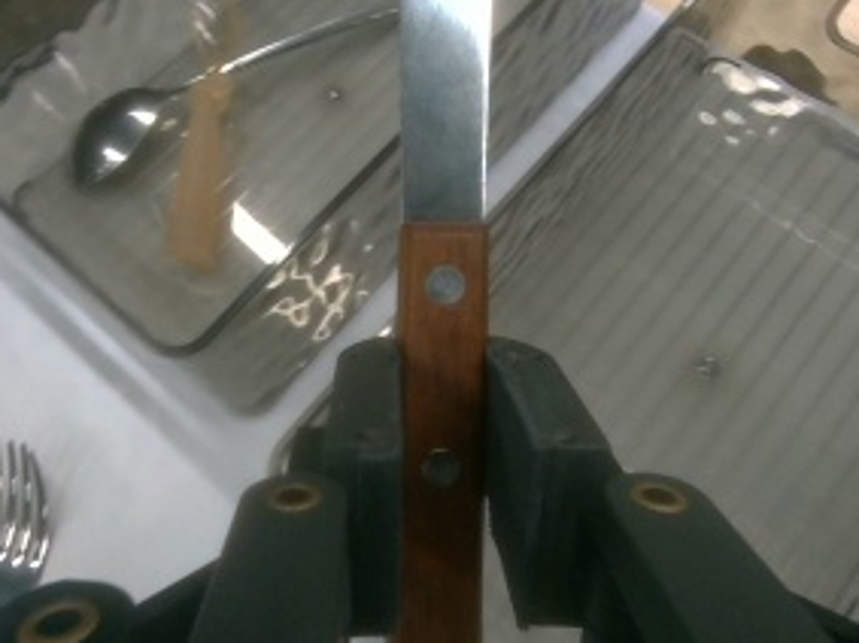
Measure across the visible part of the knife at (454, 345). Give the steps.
Actual size ≈ 1.1 cm
Edges: (400, 344), (485, 346)
Size in the image = √((485 − 400)² + (346 − 344)²) = 85 px
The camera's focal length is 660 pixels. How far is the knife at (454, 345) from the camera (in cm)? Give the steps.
Distance from the camera = focal length × actual size ÷ size in the image = 660 × 1.1 ÷ 85 = 8.5 cm
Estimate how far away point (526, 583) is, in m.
0.07
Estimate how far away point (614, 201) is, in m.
0.26
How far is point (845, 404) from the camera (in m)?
0.23
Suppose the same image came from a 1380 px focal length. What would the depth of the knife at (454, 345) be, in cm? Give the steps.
Distance from the camera = focal length × actual size ÷ size in the image = 1380 × 1.1 ÷ 85 = 17.9 cm
